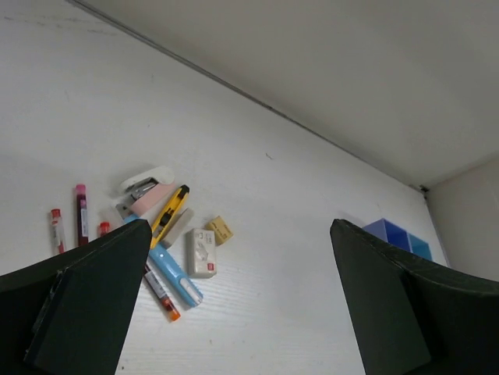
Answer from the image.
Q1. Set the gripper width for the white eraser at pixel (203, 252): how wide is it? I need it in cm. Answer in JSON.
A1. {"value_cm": 3.6}

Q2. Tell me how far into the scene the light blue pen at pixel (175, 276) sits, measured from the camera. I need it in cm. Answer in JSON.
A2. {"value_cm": 33.8}

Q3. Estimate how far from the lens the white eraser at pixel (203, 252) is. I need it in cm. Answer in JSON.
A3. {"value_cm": 36.6}

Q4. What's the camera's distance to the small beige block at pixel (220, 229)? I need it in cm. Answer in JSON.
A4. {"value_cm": 39.9}

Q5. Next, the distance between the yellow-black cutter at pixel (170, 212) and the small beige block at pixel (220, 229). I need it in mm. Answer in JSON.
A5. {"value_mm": 69}

